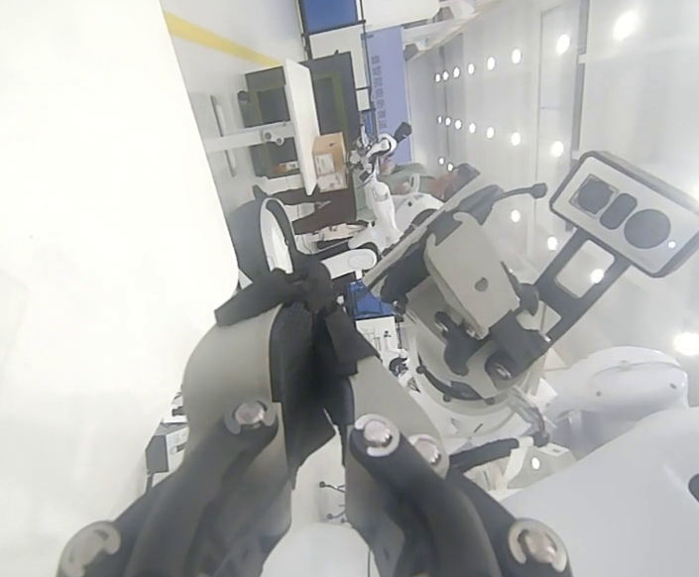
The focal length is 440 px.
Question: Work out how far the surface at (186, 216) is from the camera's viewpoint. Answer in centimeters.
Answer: Close to 63 cm.

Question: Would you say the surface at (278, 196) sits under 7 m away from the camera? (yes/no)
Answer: yes

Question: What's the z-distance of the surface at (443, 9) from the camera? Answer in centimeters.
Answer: I'd say 650 cm.

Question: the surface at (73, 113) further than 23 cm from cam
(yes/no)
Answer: yes

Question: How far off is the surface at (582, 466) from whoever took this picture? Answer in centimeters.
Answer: 42 cm.

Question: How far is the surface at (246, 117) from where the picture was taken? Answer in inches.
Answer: About 126 in from the camera.

